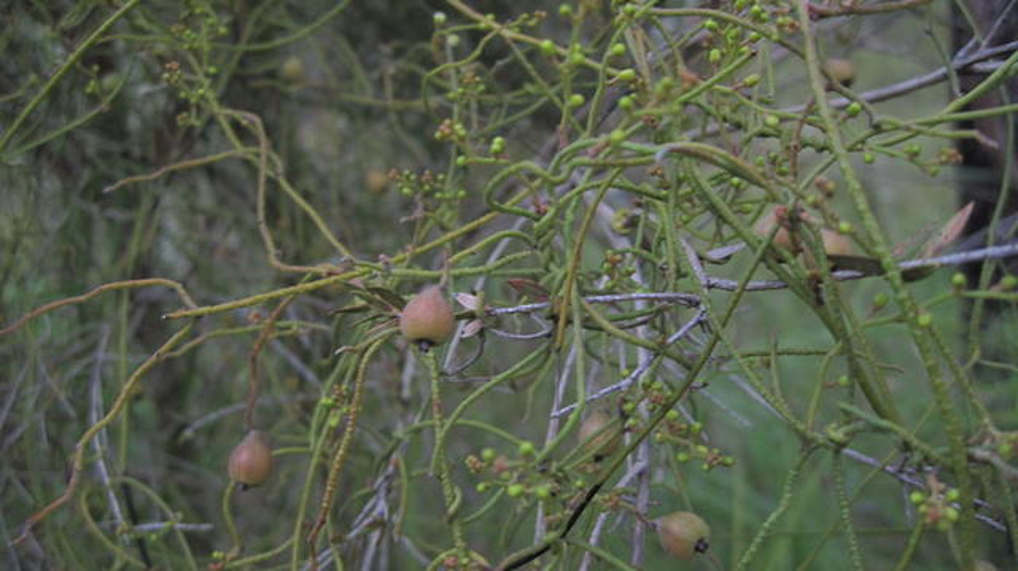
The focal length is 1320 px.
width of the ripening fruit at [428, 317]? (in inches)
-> 0.4 inches
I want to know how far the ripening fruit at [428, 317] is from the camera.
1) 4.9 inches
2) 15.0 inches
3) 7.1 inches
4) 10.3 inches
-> 4) 10.3 inches
